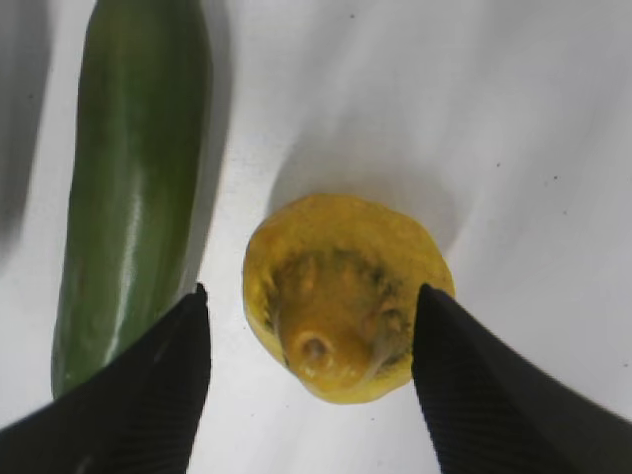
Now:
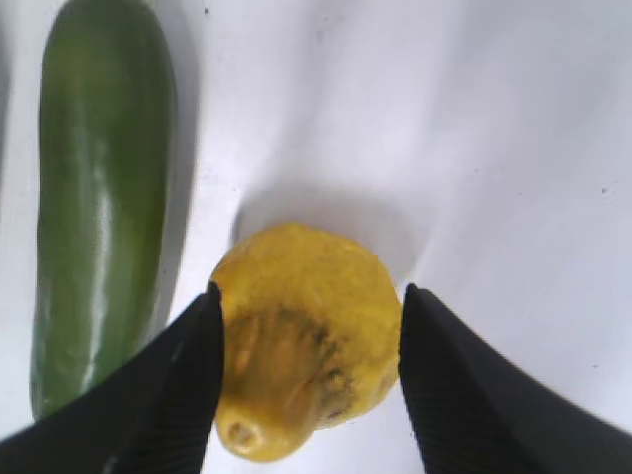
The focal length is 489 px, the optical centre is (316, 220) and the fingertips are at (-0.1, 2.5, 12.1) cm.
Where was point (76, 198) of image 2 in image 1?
[111, 164]
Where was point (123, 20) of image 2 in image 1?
out of view
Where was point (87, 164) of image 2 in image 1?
[124, 129]
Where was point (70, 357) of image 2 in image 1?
[95, 329]
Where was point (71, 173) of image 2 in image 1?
[108, 139]
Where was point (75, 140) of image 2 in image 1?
[114, 105]
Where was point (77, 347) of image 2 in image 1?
[103, 319]
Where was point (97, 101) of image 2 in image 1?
[138, 66]
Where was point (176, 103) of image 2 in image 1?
[211, 78]
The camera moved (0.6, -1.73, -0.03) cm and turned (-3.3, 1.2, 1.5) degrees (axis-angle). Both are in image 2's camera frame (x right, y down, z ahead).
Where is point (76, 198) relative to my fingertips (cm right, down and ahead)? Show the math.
Same point in image 1: (111, 164)
Lens distortion: small
Corrected for the turn = (111, 164) rotated by (3.3, -1.2, -1.5) degrees = (95, 140)
Shift in y = 140 - 198 = -58 px
Pixels from centre = 140 - 220 = -80 px
Depth = (focal length * move down - pixels from centre * move ahead) / shift = (489 * (-1.73) - (-80) * (-0.03)) / (-58) = (-845.97 - 2.4) / (-58) = -848.37 / (-58) = 14.6 cm
Right of the camera = (x - centre x) * depth / focal length = (76 - 316) * 14.6 / 489 = -7.2 cm
Down from the camera = (y - centre y) * depth / focal length = (198 - 220) * 14.6 / 489 = -0.7 cm
From the fingertips = (right, down, depth) - fingertips = (-7.2, -0.7, 14.6) - (-0.1, 2.5, 12.1) = (-7.1, -3.2, 2.5) cm
Between the fingers? no
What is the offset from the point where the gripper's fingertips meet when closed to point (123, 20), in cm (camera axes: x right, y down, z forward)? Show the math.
Same point in image 1: out of view, so can't triangulate
Depth ~ 13.8 cm
Right of the camera = (x - centre x) * depth / focal length = (123 - 316) * 13.8 / 489 = -5.4 cm
Down from the camera = (y - centre y) * depth / focal length = (20 - 220) * 13.8 / 489 = -5.6 cm
From the fingertips = (right, down, depth) - fingertips = (-5.4, -5.6, 13.8) - (-0.1, 2.5, 12.1) = (-5.3, -8.1, 1.7) cm
Between the fingers? no
